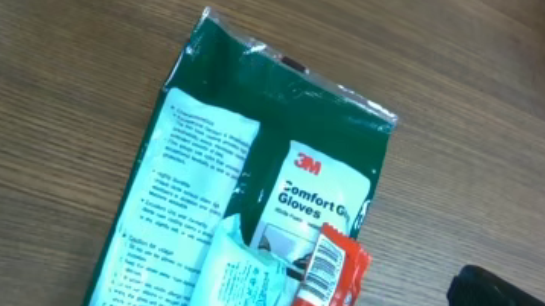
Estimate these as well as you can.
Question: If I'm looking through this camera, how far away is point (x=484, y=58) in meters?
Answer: 0.370

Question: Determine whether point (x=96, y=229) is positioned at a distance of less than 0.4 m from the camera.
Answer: yes

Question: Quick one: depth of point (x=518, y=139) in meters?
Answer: 0.377

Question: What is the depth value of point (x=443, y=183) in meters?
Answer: 0.342

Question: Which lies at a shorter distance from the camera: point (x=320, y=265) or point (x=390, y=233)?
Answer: point (x=320, y=265)

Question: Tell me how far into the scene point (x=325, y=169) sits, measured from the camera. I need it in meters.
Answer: 0.282

